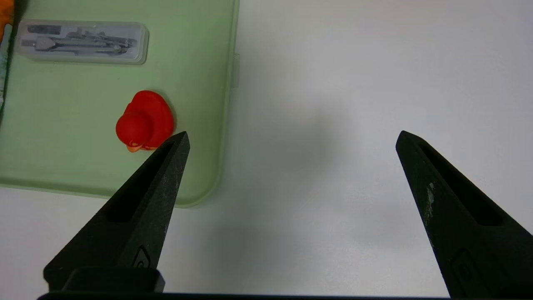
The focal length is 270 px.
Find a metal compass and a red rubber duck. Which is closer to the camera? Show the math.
Metal compass: pixel (80, 42), depth ≈ 25.1 cm
Red rubber duck: pixel (145, 121), depth ≈ 21.4 cm
Compare the depths: 21.4 < 25.1
Answer: red rubber duck
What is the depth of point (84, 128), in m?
0.256
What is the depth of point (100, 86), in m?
0.257
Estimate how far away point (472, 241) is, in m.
0.069
